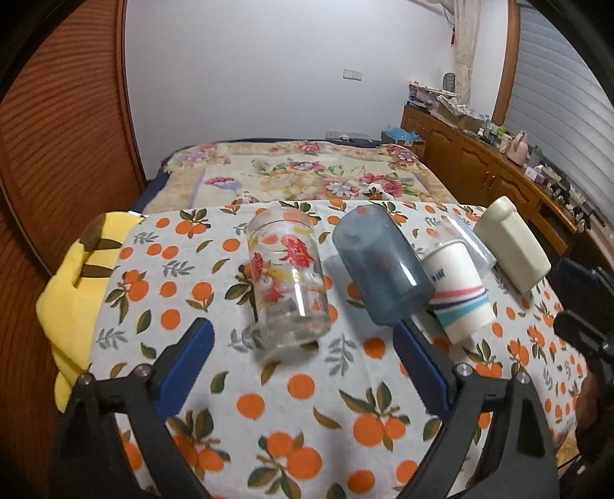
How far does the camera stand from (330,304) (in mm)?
217

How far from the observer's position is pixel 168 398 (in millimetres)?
61

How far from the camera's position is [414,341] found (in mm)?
90

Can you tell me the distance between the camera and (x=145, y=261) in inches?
8.90

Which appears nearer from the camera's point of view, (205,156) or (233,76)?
(205,156)

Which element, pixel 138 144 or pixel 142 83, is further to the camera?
pixel 138 144

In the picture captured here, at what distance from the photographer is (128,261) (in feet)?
0.727

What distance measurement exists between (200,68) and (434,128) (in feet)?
6.417

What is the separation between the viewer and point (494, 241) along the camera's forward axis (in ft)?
0.866

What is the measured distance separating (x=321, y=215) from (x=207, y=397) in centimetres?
25.0

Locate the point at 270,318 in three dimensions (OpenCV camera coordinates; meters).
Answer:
(-0.024, 0.044, 0.159)

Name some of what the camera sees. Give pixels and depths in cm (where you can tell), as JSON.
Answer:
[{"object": "floral cover", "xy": [296, 173], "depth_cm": 96.1}, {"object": "yellow cloth", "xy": [73, 292]}, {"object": "cream mug", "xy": [512, 242]}, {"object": "orange-print tablecloth", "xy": [299, 388], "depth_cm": 16.0}, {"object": "smoky blue cup", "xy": [380, 265], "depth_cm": 18.4}, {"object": "cluttered wooden sideboard", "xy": [499, 169]}]

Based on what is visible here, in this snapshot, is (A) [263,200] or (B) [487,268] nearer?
(B) [487,268]

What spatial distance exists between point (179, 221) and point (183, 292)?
0.381 feet

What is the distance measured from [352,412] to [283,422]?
5.3cm

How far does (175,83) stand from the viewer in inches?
51.03

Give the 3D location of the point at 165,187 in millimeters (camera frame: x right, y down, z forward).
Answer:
(-541, -260, 778)

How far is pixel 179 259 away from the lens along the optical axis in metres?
0.234
